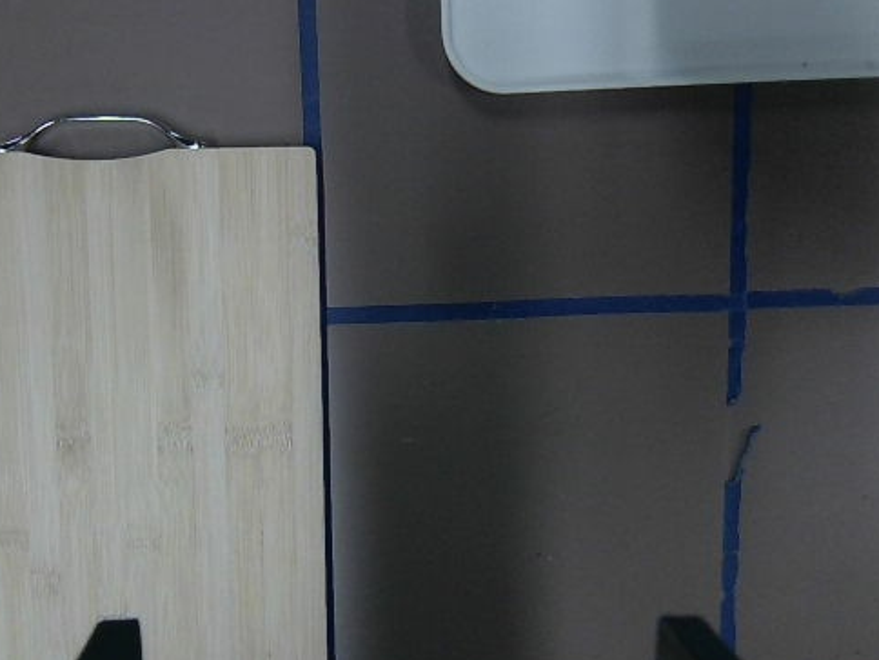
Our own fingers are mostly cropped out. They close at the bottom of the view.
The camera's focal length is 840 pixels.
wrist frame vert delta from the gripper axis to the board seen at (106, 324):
0.030 m up
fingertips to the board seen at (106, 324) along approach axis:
0.308 m
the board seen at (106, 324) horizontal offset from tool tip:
0.136 m to the left
